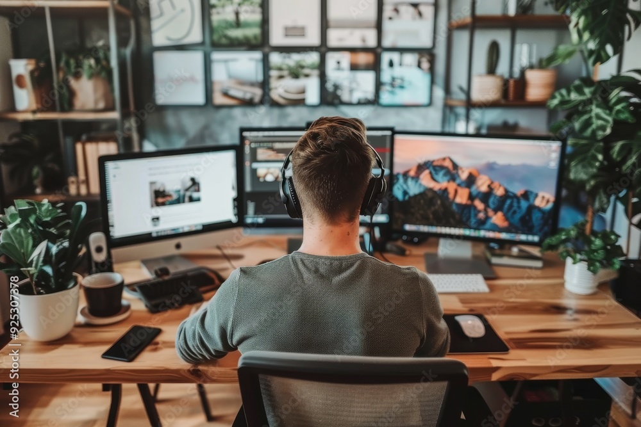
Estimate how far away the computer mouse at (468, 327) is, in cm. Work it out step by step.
Edges: (454, 316), (484, 335)
True size ≈ 9.7 cm
Size in pixels = √((484 - 454)² + (335 - 316)²) = 36 px
Focal length ≈ 540 px
Distance from the camera = focal length × true size / size in pixels = 540 × 9.7 / 36 = 145.5 cm
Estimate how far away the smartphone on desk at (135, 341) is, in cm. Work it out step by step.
Edges: (101, 356), (161, 330)
True size ≈ 17.5 cm
Size in pixels = √((161 - 101)² + (356 - 330)²) = 65 px
Distance from the camera = focal length × true size / size in pixels = 540 × 17.5 / 65 = 145.4 cm
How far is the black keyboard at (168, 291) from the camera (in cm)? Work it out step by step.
Edges: (141, 299), (197, 286)
True size ≈ 18.4 cm
Size in pixels = √((197 - 141)² + (299 - 286)²) = 57 px
Distance from the camera = focal length × true size / size in pixels = 540 × 18.4 / 57 = 174.3 cm
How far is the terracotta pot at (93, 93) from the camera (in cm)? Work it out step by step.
Edges: (72, 93), (112, 93)
True size ≈ 19.4 cm
Size in pixels = 112 - 72 = 40 px
Distance from the camera = focal length × true size / size in pixels = 540 × 19.4 / 40 = 261.9 cm
